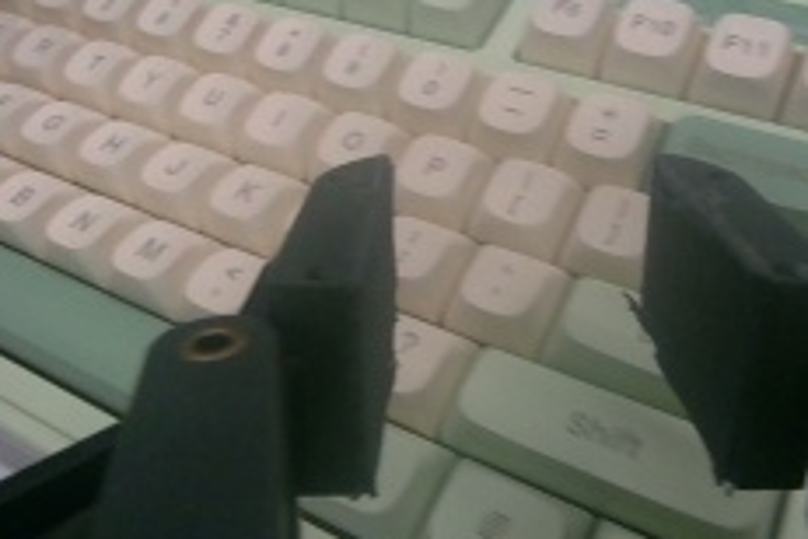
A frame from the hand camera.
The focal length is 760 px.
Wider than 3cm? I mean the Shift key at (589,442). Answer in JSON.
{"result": false}
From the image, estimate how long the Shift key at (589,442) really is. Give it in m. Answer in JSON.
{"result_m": 0.048}
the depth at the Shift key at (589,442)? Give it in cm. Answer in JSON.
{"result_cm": 11.3}
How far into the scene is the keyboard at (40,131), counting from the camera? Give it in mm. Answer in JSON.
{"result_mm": 171}
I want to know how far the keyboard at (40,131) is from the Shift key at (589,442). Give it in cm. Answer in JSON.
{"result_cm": 13.9}
